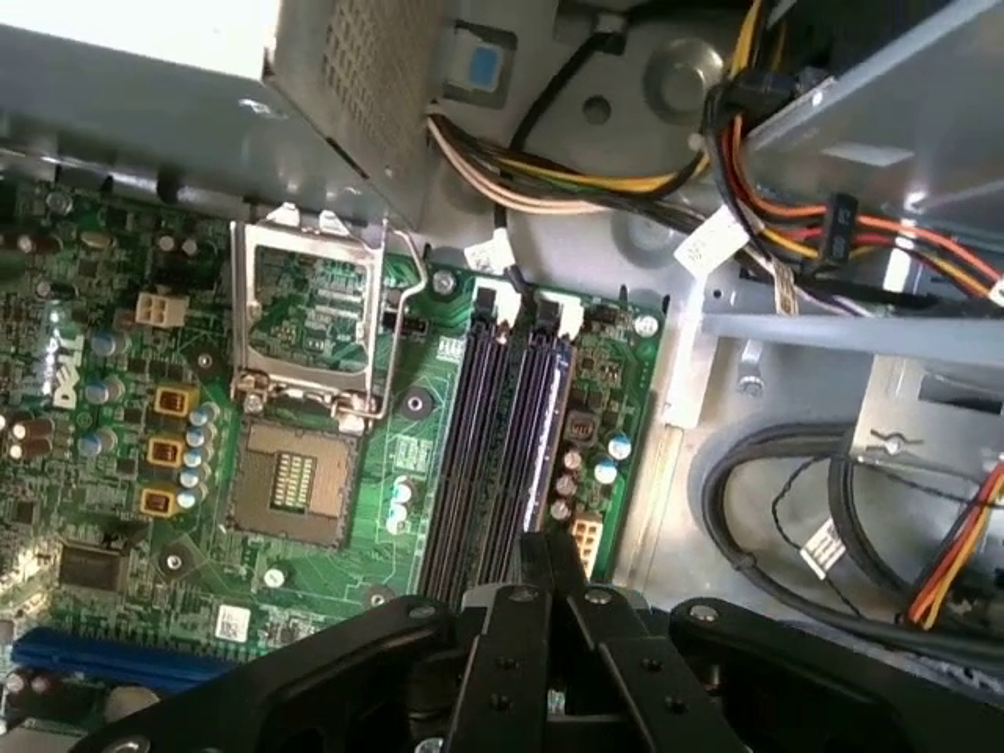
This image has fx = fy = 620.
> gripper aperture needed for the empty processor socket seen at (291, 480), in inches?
That'd be about 1.7 in.
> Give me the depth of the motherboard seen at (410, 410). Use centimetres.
Roughly 22.0 cm from the viewpoint.
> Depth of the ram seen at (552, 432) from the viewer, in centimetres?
Close to 21.2 cm.
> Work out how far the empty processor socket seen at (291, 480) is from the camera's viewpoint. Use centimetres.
Somewhere near 22.2 cm.
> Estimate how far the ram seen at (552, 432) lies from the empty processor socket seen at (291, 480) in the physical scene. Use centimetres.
I get 9.5 cm.
